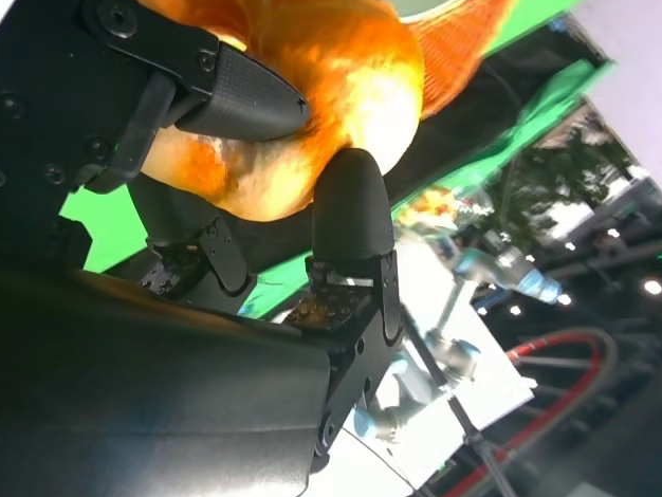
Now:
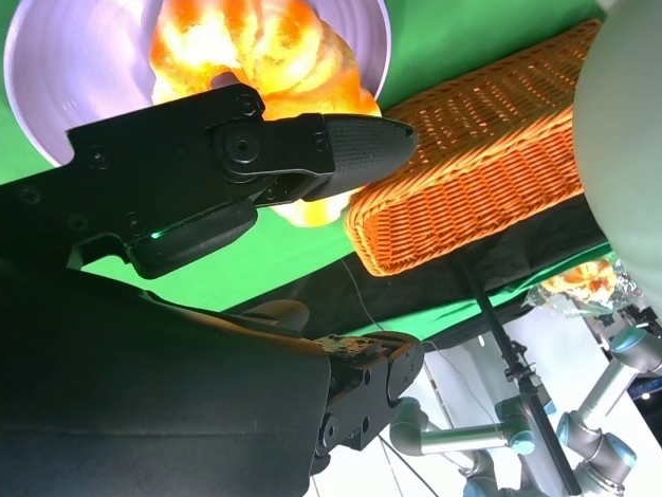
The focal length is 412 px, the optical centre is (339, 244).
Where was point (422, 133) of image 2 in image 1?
hidden
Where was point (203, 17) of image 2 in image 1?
out of view
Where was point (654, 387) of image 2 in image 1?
[490, 300]
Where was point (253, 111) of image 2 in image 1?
moved
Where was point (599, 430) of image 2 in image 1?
[453, 340]
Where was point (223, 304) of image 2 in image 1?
hidden
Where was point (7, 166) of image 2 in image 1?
out of view
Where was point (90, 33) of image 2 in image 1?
out of view
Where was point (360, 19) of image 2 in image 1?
out of view
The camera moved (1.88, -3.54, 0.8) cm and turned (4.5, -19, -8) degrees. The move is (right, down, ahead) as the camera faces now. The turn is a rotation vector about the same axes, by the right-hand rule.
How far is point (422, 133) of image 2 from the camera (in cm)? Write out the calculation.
Match in image 1: hidden, so can't triangulate
Depth: about 29.8 cm
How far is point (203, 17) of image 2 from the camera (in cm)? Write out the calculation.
Match in image 1: out of view, so can't triangulate
Depth: about 17.4 cm
